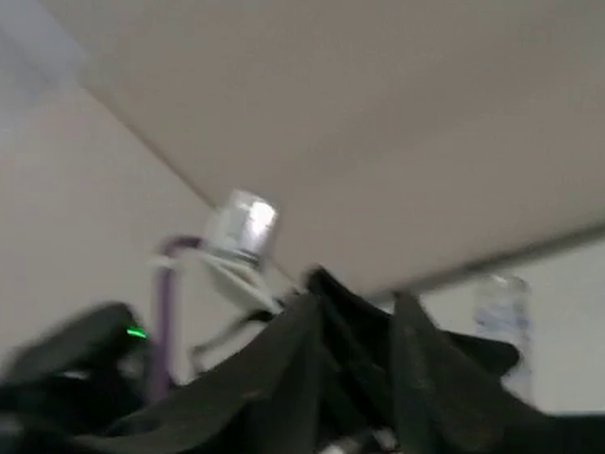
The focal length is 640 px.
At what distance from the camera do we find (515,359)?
0.324 metres

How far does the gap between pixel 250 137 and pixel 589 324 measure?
1.759 feet

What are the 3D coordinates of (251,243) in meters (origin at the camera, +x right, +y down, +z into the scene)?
(-0.025, 0.009, 0.335)

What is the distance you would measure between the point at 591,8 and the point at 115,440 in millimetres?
662

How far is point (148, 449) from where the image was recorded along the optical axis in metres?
0.062

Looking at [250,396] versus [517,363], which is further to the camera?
[517,363]

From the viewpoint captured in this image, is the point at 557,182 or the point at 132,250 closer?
the point at 557,182

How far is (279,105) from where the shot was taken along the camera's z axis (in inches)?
34.64

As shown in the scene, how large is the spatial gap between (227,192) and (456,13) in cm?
51.4

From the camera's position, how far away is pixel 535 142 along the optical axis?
2.417 ft

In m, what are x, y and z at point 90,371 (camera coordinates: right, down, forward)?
(-0.085, 0.059, 0.270)

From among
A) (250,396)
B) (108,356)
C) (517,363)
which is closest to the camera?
(250,396)

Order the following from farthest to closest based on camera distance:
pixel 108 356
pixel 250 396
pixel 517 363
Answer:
pixel 517 363 > pixel 108 356 > pixel 250 396

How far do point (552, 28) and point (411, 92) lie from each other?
7.45 inches

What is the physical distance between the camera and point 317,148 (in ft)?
2.974

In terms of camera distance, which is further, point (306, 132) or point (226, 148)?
point (226, 148)

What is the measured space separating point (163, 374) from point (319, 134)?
0.639m

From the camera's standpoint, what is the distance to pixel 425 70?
0.738 meters

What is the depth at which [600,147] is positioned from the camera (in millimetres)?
699

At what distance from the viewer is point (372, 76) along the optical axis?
77.9 cm

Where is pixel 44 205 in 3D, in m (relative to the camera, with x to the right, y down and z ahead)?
(-0.348, -0.030, 0.907)

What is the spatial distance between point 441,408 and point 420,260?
2.975ft

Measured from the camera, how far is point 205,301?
1.009 meters
